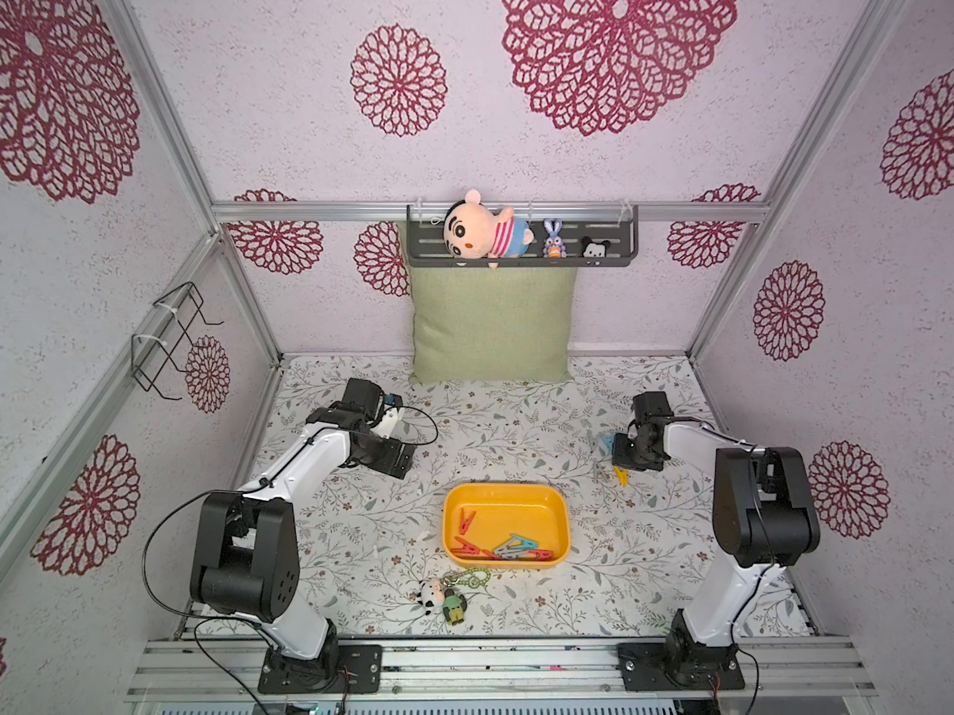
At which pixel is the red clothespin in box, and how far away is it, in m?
(465, 522), 0.919 m
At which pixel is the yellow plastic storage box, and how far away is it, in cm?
(540, 512), 93.5 cm
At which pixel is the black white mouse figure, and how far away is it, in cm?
(590, 249), 93.6 cm
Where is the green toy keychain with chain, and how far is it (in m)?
(455, 603), 0.812 m
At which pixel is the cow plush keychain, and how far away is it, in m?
(430, 594), 0.815 m
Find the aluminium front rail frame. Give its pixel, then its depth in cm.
(786, 669), 77.3 cm
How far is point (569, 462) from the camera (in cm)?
102.6
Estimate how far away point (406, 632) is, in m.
0.80
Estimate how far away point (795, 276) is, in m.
0.91
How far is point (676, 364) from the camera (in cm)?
122.4
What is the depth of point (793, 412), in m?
0.93
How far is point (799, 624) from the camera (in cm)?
80.4
